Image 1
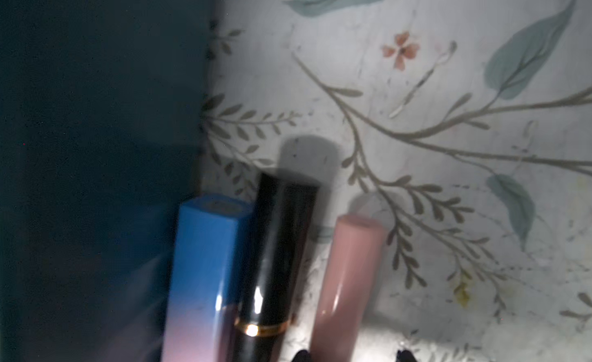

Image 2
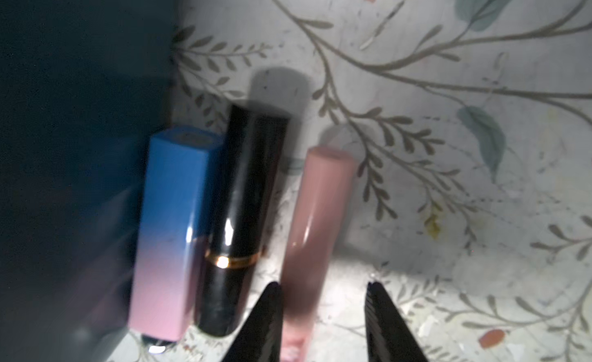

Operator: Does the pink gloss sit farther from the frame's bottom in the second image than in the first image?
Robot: yes
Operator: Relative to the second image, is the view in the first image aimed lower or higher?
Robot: higher
